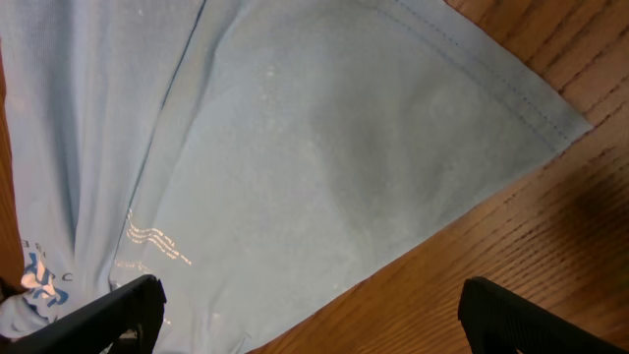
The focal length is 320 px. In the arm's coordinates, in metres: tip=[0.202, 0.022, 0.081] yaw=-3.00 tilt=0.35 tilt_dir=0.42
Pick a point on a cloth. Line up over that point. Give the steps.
Cloth: at (257, 139)
Going straight down, the gripper lands at: (370, 160)
Gap right in the image ≈ -0.068 m
Gap up in the image ≈ 0.002 m
Image right, in the arm's axes = (cos(yaw), sin(yaw)) = (cos(-3.00), sin(-3.00)) = (-0.990, -0.141)
Image up, in the arm's axes = (-sin(yaw), cos(yaw)) = (0.141, -0.990)
Move = gap right * image right + gap up * image up = -0.068 * (-0.990, -0.141) + 0.002 * (0.141, -0.990) = (0.068, 0.008) m
Target = tip + move = (0.202, 0.022) + (0.068, 0.008) = (0.270, 0.030) m
Length of the move = sqrt(0.068^2 + 0.008^2) = 0.068 m
Lined up before moving (within 0.02 m)? 0.068 >= 0.02, so no
